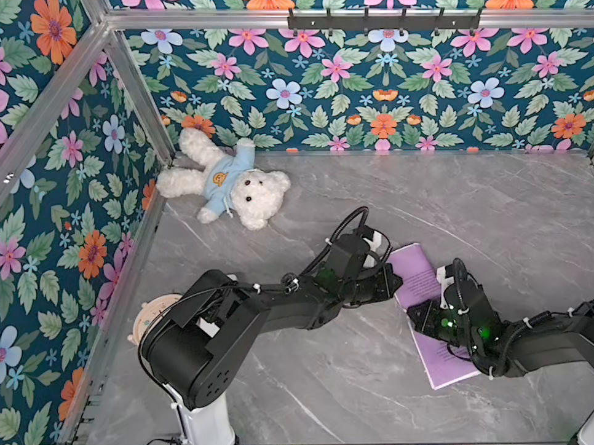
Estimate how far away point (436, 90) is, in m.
1.112
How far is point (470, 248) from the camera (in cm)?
103.6
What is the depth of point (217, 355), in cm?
47.9
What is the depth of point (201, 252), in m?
1.038
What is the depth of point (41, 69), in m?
0.796
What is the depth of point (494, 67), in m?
1.065
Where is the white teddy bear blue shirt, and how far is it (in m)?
(229, 181), 1.055 m
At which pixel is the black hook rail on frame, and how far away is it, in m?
(329, 22), 0.932 m
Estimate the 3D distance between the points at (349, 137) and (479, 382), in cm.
68.0
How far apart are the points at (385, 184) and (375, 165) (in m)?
0.075
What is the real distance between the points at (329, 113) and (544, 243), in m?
0.613
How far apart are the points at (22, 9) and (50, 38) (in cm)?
7.2
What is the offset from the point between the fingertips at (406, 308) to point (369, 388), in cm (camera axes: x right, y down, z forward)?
-8.0, 12.8, -9.2
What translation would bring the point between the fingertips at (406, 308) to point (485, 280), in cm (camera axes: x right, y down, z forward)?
17.6, -5.0, 4.2
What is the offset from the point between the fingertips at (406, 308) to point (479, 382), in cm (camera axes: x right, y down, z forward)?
13.0, 11.9, -8.6
